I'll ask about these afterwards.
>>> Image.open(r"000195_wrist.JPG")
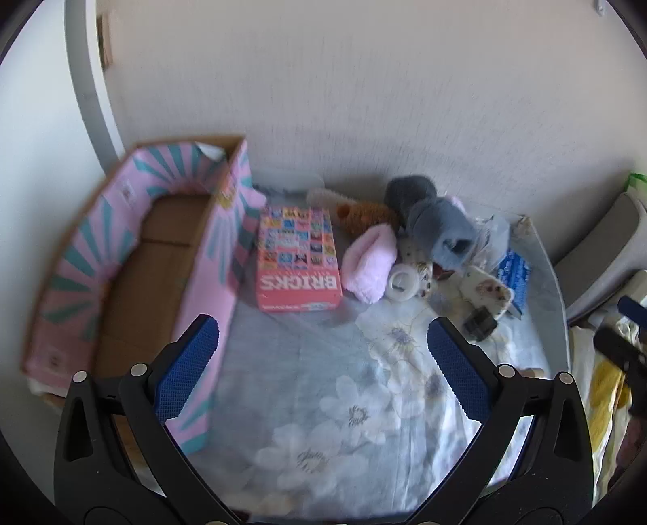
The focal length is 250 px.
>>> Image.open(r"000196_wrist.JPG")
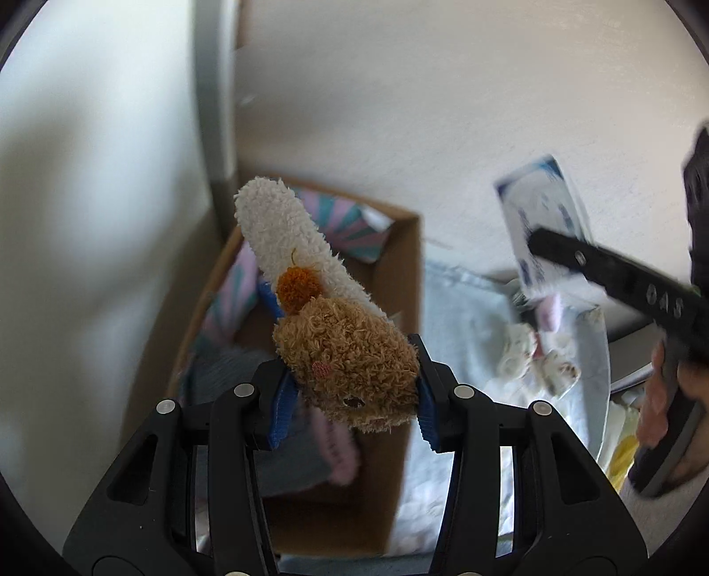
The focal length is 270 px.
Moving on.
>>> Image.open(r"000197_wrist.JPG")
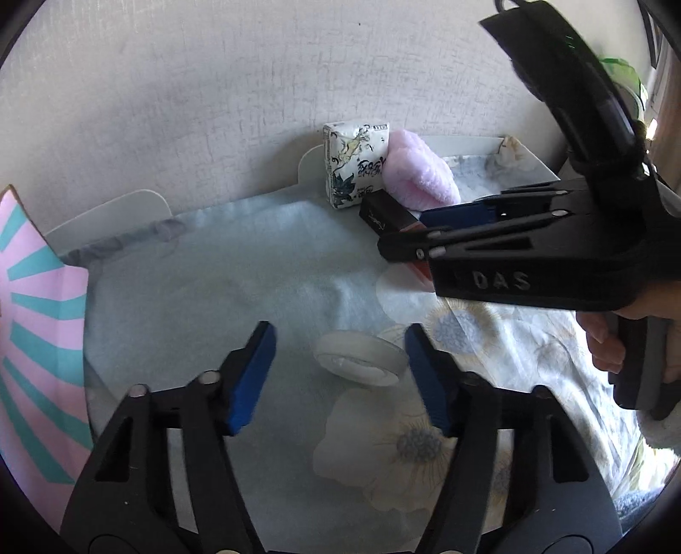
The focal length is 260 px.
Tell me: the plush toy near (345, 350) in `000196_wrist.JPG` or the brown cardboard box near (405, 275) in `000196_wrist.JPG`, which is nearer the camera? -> The plush toy, by the look of it.
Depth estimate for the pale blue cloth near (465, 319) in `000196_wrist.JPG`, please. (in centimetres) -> 37.1 cm, roughly.
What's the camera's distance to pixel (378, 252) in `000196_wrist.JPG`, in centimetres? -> It's 36.3 cm away.
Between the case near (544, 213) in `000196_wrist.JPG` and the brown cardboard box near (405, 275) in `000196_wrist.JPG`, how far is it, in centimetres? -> Somewhere around 19.8 cm.
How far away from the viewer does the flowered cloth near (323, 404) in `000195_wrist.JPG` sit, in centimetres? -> Somewhere near 18.6 cm.
